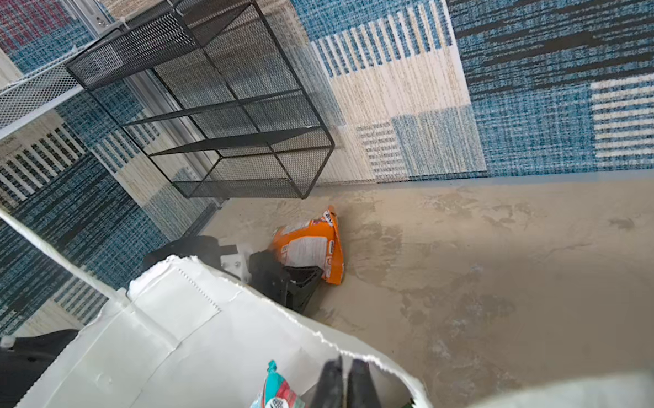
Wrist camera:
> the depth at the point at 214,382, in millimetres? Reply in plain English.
Along the camera's viewing axis, the point at 214,382 is 282 millimetres out.
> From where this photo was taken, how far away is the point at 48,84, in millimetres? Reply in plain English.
Seen from the camera, the point at 48,84 lies at a depth of 648 millimetres.
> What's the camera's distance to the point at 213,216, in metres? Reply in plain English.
The z-distance from the camera to the point at 213,216 is 0.853 metres.
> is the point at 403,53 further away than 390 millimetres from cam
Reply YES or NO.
YES
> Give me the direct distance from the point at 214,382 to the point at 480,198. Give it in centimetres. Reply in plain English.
The point at 480,198 lies at a distance from the point at 214,382 of about 40.5 centimetres.
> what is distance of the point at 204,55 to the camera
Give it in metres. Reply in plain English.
The distance between the lens and the point at 204,55 is 0.654 metres.
